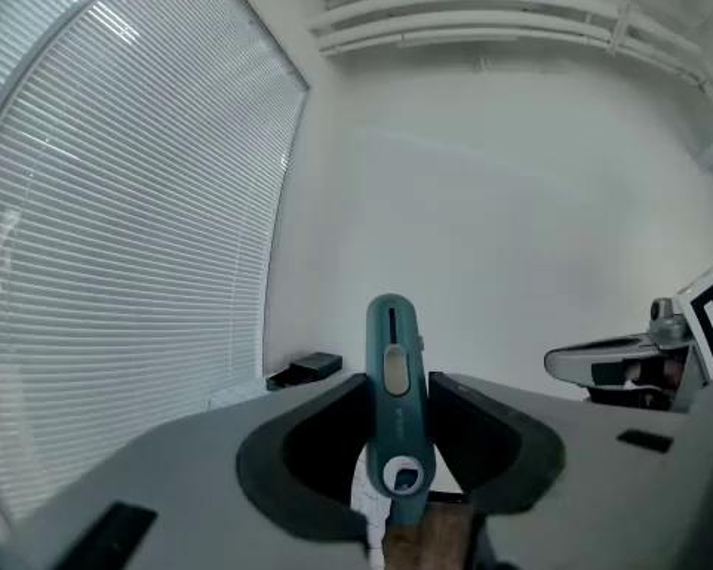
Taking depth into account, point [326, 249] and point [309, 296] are 265 millimetres apart.
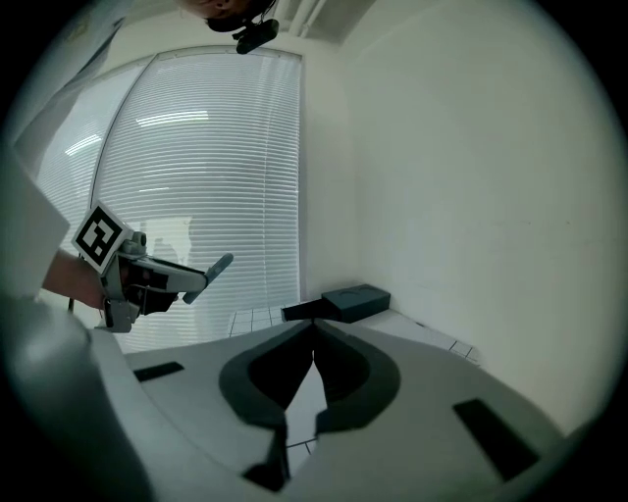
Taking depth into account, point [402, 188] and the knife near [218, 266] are 550 millimetres apart.
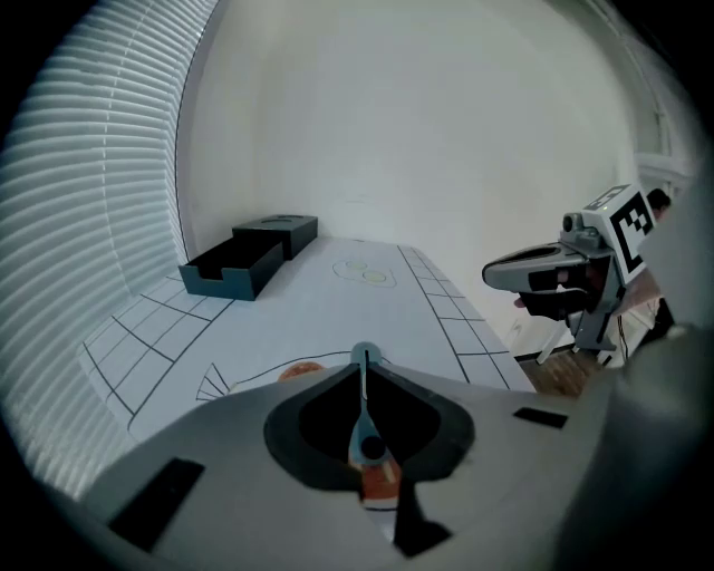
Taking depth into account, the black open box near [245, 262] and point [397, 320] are 318 millimetres apart.
